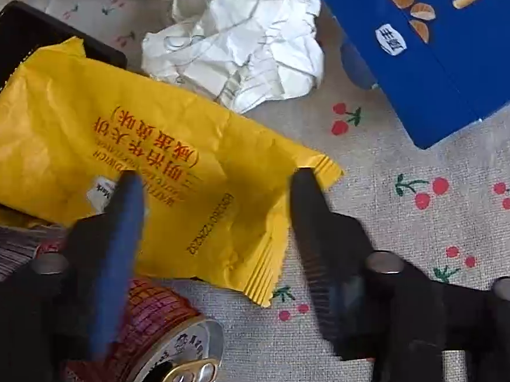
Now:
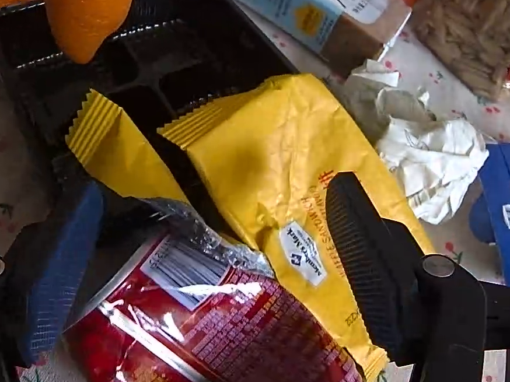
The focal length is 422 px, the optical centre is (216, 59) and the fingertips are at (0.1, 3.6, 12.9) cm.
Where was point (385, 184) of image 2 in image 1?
[156, 104]
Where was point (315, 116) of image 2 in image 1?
[61, 80]
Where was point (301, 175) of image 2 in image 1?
[80, 136]
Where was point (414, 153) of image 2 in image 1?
[179, 56]
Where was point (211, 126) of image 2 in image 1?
out of view
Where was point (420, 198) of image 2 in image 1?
[231, 91]
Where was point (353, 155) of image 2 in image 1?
[109, 93]
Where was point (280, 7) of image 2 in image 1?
out of view
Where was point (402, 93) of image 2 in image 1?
out of view
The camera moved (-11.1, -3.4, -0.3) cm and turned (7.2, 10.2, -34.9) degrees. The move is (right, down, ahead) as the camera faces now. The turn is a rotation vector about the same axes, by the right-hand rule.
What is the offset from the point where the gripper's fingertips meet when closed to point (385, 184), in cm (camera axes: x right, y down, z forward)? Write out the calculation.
Match in image 1: (156, 104)
Lens distortion: significant, but it mostly cancels in the depth
With the camera's turn undone = (156, 104) rotated by (-7.2, -10.2, 34.9) degrees = (47, 90)
Disparity in x = 47 - 385 = -338 px
Pixels from centre = 47 - 216 = -169 px
Depth = (focal length * move right - pixels from centre * move ahead) / disparity = (422 * (-11.1) - (-169) * (-0.3)) / (-338) = (-4684.2 - 50.7) / (-338) = -4734.9 / (-338) = 14.0 cm
Right of the camera: about 6.2 cm
Down from the camera: about 4.5 cm
From the fingertips = (right, down, depth) - fingertips = (6.2, 4.5, 14.0) - (0.1, 3.6, 12.9) = (6.1, 0.9, 1.1) cm
If I closed now, would that point be between the fingertips? no
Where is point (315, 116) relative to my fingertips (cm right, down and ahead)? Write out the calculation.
Match in image 1: (61, 80)
Lens distortion: small
With the camera's turn undone = (61, 80) rotated by (-7.2, -10.2, 34.9) degrees = (-25, 10)
Disparity in x = -25 - 315 = -340 px
Pixels from centre = -25 - 216 = -241 px
Depth = (focal length * move right - pixels from centre * move ahead) / disparity = (422 * (-11.1) - (-241) * (-0.3)) / (-340) = (-4684.2 - 72.3) / (-340) = -4756.5 / (-340) = 14.0 cm
Right of the camera = (x - centre x) * depth / focal length = (315 - 216) * 14.0 / 422 = 3.3 cm
Down from the camera = (y - centre y) * depth / focal length = (116 - 59) * 14.0 / 422 = 1.9 cm
From the fingertips = (right, down, depth) - fingertips = (3.3, 1.9, 14.0) - (0.1, 3.6, 12.9) = (3.2, -1.7, 1.1) cm
If I closed now, would that point be between the fingertips? maybe
